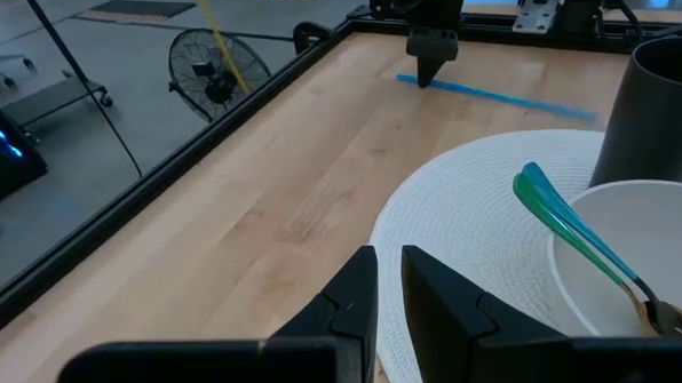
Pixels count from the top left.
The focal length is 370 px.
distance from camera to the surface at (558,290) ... 0.20 meters
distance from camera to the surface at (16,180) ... 1.97 meters
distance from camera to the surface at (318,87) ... 0.55 meters
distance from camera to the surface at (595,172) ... 0.31 meters
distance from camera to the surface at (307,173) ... 0.41 meters
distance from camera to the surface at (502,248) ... 0.30 meters
